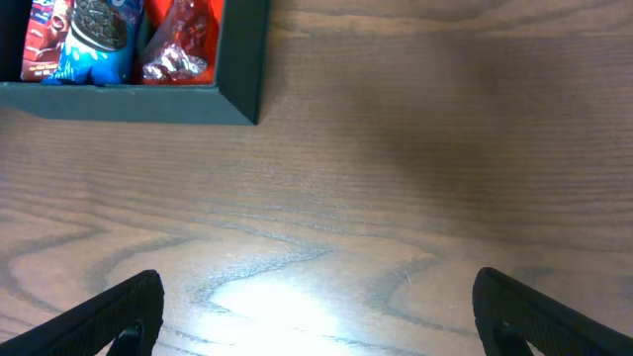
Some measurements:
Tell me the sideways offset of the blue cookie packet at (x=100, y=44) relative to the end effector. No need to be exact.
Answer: Left by 15 centimetres.
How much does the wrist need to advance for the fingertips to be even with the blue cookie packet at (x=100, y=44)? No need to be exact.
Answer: About 16 centimetres.
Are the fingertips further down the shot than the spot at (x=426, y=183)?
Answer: Yes.
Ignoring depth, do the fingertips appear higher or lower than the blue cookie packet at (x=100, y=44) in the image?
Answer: Lower.
